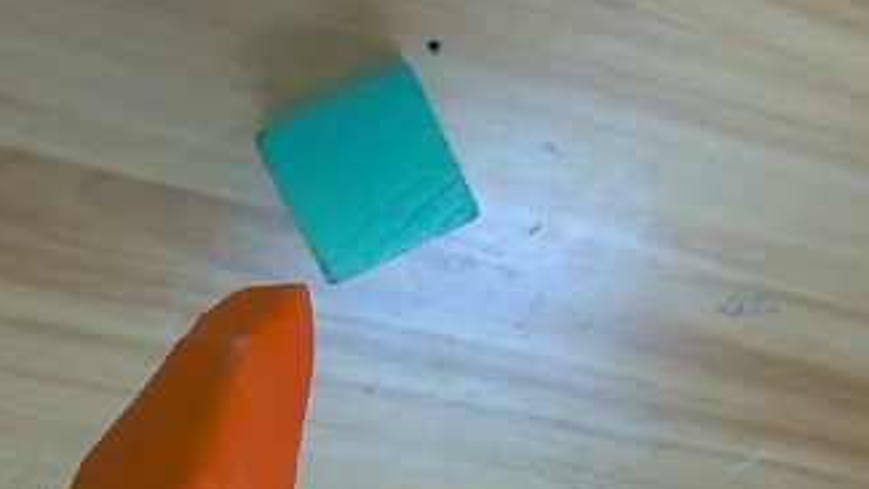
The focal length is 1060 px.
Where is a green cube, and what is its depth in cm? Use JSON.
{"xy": [367, 169], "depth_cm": 24.7}
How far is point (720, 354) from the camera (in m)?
0.32
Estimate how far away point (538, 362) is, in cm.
31.3
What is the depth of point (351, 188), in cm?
24.7
